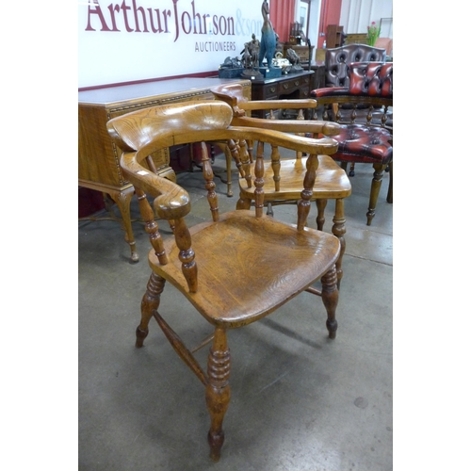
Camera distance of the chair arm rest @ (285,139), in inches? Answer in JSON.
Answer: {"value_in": 46.9}
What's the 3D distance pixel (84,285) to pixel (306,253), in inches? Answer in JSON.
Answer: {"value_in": 39.9}
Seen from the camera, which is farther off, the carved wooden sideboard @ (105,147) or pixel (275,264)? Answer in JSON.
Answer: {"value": "carved wooden sideboard @ (105,147)"}
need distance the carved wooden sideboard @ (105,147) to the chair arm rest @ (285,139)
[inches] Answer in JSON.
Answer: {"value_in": 34.3}
